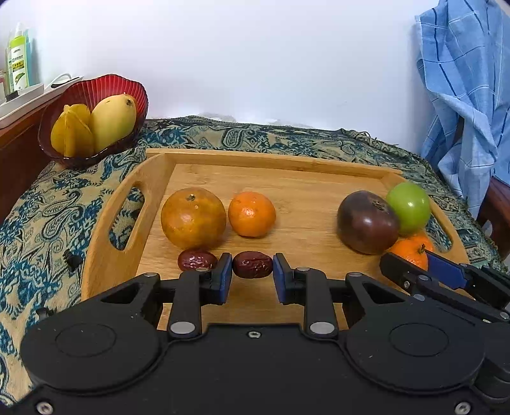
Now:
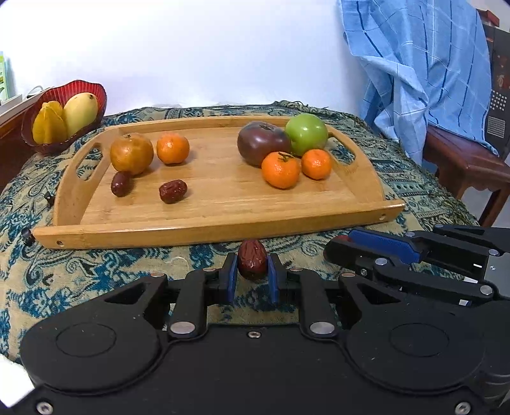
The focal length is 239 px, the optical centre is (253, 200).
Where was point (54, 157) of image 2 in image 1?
[78, 173]
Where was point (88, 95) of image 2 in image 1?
[125, 99]
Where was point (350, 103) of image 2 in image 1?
[412, 136]
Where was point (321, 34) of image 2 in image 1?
[395, 58]
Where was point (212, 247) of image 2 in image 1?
hidden
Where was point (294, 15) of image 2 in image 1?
[370, 33]
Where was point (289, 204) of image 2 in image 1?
hidden
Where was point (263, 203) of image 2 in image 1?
hidden
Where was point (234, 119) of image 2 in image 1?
[316, 163]
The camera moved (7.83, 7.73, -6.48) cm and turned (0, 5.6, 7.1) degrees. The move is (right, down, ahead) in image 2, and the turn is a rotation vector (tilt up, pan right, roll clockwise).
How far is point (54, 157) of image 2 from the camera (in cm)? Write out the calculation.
Match in image 1: (78, 173)
Lens distortion: too large to triangulate
Depth: about 33.1 cm
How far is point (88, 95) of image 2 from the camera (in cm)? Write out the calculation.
Match in image 1: (125, 99)
Lens distortion: too large to triangulate
Depth: about 34.1 cm
